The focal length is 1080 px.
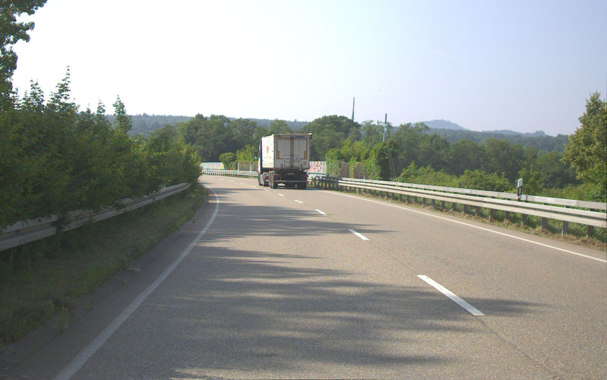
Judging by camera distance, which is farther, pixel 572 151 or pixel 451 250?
pixel 572 151

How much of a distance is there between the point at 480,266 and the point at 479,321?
6.48 m

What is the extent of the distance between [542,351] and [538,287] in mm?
5321

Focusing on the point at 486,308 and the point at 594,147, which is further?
the point at 594,147

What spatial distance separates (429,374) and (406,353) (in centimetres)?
89

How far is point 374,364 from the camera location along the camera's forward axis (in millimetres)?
8560

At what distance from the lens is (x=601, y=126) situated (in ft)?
193

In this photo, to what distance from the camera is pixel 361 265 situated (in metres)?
17.1

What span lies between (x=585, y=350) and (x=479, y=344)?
916 millimetres

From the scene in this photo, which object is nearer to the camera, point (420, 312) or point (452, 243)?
point (420, 312)

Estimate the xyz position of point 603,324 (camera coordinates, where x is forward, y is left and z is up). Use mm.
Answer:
(10925, -3047, -1386)

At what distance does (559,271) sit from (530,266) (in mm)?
875

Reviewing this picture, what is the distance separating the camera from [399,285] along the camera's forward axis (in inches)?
565

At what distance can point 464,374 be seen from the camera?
812cm

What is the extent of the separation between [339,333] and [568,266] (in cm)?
841

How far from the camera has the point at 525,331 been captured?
33.9 ft

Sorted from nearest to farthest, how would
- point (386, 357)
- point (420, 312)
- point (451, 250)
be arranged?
point (386, 357) → point (420, 312) → point (451, 250)

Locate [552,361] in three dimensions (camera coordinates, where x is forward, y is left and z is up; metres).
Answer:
(8.71, -2.02, -1.40)

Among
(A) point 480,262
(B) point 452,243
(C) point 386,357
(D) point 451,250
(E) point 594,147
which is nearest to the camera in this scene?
(C) point 386,357

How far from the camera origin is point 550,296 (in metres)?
13.2

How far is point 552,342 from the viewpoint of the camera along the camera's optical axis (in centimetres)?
972

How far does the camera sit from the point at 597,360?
8.79 m

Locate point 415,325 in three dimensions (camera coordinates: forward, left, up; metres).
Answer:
(10.66, -1.12, -1.36)
